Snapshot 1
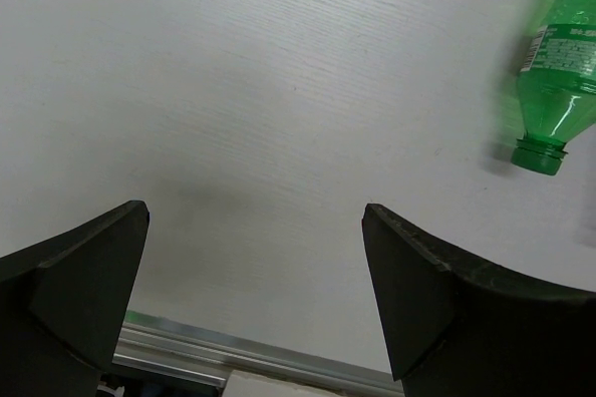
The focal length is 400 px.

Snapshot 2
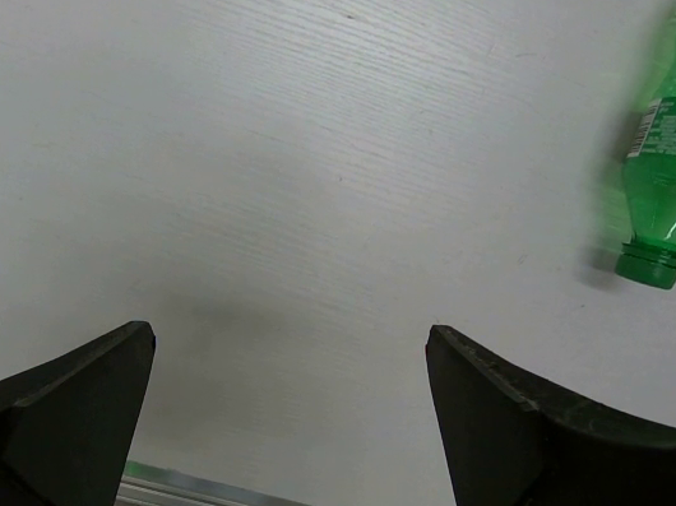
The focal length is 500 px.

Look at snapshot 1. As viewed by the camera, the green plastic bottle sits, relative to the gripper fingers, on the right.
